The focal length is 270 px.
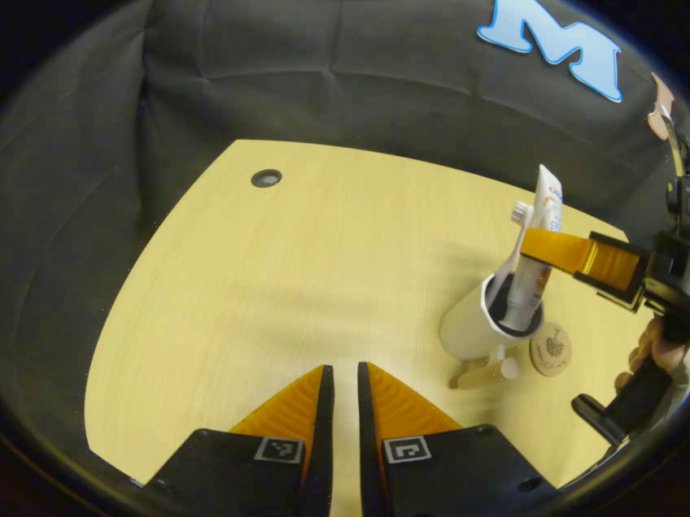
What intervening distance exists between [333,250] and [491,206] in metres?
0.355

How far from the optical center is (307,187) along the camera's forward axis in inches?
17.79

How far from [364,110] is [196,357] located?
595 millimetres

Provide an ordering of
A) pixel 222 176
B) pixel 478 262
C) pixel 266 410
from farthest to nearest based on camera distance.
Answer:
1. pixel 222 176
2. pixel 478 262
3. pixel 266 410

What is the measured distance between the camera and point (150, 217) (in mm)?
733

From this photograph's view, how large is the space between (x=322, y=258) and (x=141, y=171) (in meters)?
0.751

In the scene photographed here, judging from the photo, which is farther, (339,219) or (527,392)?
(339,219)

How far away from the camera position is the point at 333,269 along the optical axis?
13.77 inches

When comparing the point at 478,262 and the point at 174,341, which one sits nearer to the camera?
the point at 174,341

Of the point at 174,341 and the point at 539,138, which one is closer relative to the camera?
the point at 174,341

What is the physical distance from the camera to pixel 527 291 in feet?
0.644

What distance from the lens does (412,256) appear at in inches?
14.75

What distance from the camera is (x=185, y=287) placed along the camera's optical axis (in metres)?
0.312

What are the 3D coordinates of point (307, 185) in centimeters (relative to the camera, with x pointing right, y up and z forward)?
(-6.9, 15.1, 45.5)

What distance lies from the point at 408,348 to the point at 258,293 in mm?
203

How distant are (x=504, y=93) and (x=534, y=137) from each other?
150mm

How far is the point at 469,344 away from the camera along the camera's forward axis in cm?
24.6

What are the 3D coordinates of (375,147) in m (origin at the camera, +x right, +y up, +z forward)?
(0.072, 0.295, 0.556)

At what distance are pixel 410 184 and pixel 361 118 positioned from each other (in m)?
0.208

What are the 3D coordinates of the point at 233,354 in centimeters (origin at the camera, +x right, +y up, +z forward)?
(-13.1, -12.8, 26.7)

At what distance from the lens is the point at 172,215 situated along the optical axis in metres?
0.392

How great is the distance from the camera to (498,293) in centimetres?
23.9

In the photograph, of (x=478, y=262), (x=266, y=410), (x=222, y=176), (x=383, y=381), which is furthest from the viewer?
(x=222, y=176)
